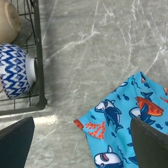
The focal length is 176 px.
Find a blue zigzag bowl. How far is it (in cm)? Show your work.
Position in the image: (15, 70)
Edge pixels: (16, 45), (18, 97)
Size in the image = sqrt((18 - 16)^2 + (97 - 45)^2) = 52 px
Physical size ≈ 10.2 cm
Depth = focal length * physical size / size in the image = 176 * 10.2 / 52 = 34.5 cm
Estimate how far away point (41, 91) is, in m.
0.37
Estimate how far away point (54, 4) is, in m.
0.47
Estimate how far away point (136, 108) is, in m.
0.39
